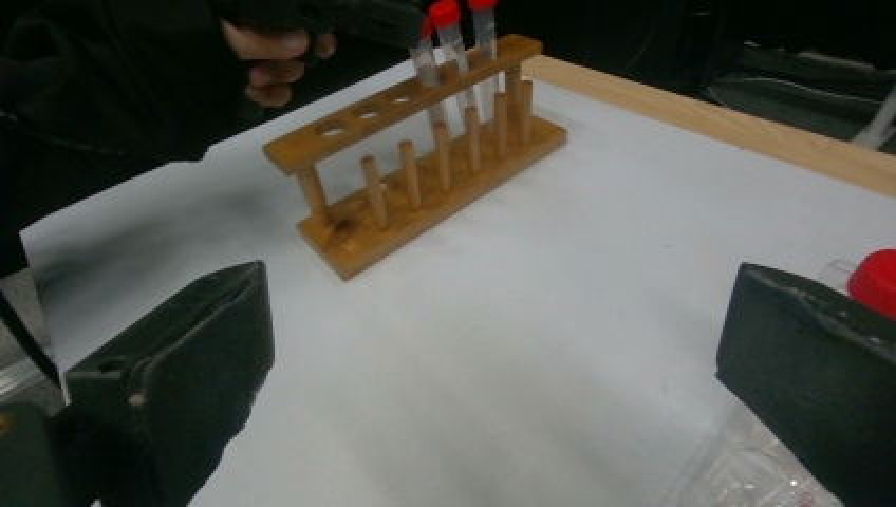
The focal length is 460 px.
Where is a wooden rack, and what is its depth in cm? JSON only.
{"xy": [356, 229], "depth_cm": 33.9}
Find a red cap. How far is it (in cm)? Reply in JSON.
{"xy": [871, 279], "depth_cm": 13.0}
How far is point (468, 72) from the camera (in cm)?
35.2
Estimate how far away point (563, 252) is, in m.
0.323
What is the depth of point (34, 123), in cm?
27.1
